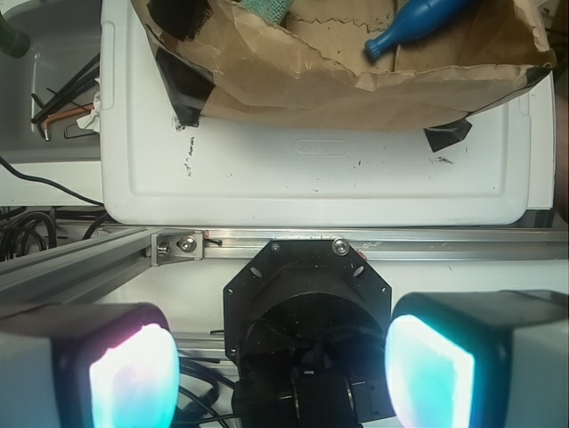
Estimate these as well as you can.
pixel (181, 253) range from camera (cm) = 26.9
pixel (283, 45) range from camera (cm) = 13.9
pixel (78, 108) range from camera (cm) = 29.2
